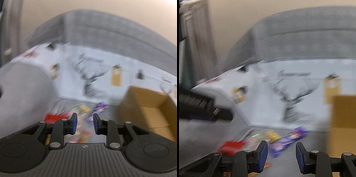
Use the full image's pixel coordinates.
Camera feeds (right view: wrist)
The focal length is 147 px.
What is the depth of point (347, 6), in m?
0.469
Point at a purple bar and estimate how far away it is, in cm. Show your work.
Pixel: (289, 139)
Opposite edges: (270, 152), (303, 129)
Span in the image = sqrt((303 - 270)^2 + (152 - 129)^2) = 40 px
Physical span: about 12.0 cm
Distance from the camera = focal length * physical span / span in the image = 147 * 12.0 / 40 = 44.1 cm
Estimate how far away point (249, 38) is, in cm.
64.6
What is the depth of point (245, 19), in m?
0.779
